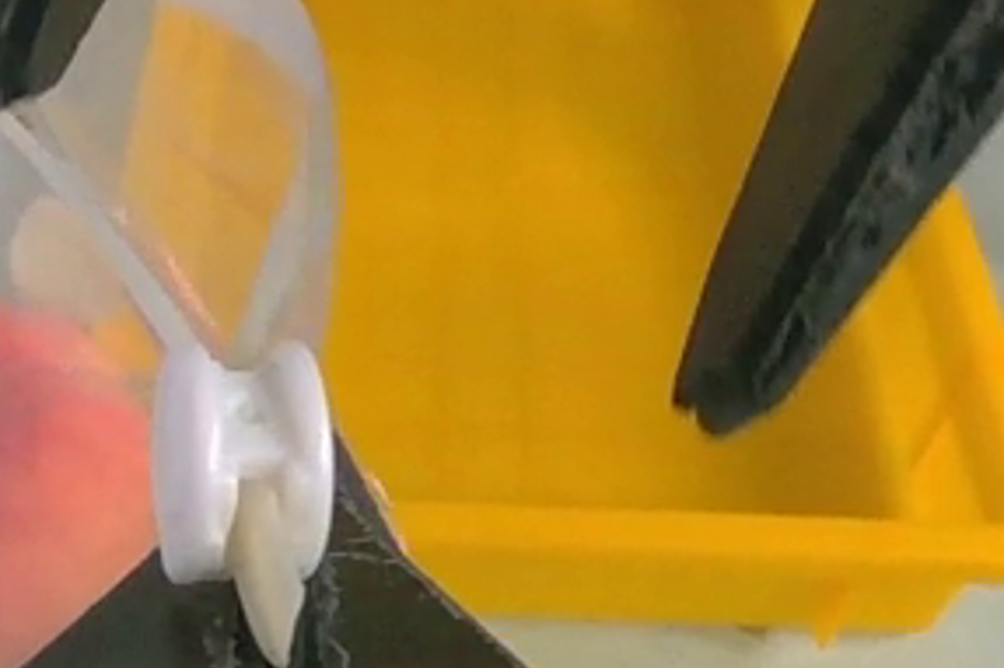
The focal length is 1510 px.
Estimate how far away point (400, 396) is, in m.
0.465
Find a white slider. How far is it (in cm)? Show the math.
Position in the image: (232, 445)
Edge pixels: (155, 505), (330, 505)
Apparent span = 330 - 155 = 175 px
True span ≈ 1.2 cm
Depth = focal length * true span / apparent span = 1510 * 1.2 / 175 = 10.4 cm
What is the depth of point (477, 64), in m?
0.573
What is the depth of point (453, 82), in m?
0.567
